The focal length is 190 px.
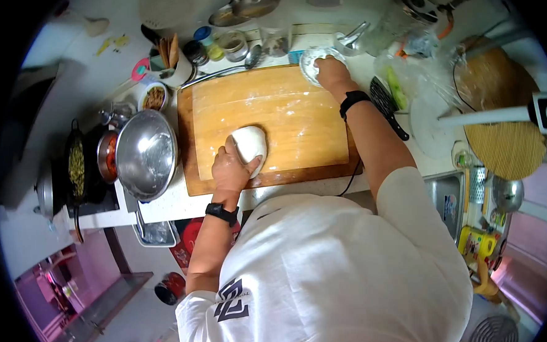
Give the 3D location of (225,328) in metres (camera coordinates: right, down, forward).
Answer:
(-0.059, 0.176, 0.156)

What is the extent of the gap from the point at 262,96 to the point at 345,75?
0.829 ft

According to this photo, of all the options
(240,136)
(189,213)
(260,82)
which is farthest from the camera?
(189,213)

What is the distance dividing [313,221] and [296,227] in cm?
2.5

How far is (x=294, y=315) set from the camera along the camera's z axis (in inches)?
5.86

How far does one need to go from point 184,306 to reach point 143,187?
19.59 inches

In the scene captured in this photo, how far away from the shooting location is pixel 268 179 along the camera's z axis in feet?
1.89

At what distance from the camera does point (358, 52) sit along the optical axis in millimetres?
535

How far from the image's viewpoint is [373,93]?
0.53 m

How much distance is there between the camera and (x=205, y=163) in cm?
55.8

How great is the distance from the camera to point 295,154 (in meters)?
0.54

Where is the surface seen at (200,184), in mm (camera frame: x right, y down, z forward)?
(-238, 41, 583)

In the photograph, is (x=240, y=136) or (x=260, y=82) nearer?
(x=240, y=136)

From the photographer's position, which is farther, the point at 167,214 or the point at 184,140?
the point at 167,214

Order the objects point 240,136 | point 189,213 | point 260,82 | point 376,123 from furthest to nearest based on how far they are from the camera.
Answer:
point 189,213 → point 260,82 → point 240,136 → point 376,123

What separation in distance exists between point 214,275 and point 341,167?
453 mm

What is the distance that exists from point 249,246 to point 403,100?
63.2cm

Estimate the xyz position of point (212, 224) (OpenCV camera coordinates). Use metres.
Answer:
(-0.134, 0.113, 0.385)

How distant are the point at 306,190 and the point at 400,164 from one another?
352mm

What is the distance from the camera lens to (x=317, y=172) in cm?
56.7

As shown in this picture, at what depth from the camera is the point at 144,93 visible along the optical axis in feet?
1.77

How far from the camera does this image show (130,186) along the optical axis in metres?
0.53
